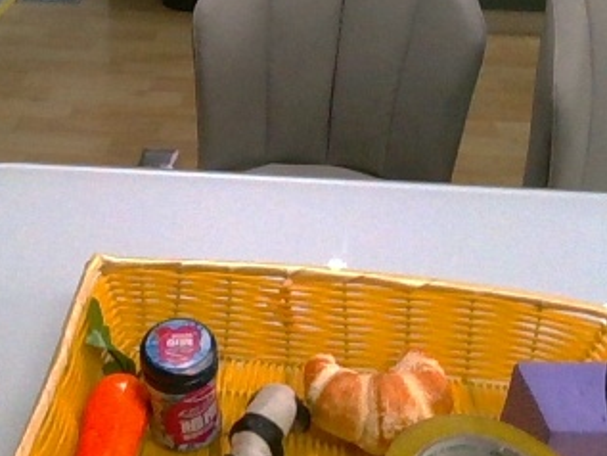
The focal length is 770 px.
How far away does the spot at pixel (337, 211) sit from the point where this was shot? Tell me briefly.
Roughly 0.790 m from the viewpoint.
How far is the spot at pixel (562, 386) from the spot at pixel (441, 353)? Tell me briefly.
Somewhere around 0.105 m.
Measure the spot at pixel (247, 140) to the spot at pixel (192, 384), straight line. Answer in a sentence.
That's roughly 0.746 m.
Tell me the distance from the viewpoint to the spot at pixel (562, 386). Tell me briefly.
Depth: 0.488 m.
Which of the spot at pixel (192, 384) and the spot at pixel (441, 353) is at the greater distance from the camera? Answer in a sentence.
It's the spot at pixel (441, 353).
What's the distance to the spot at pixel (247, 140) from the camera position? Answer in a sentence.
It's roughly 1.164 m from the lens.
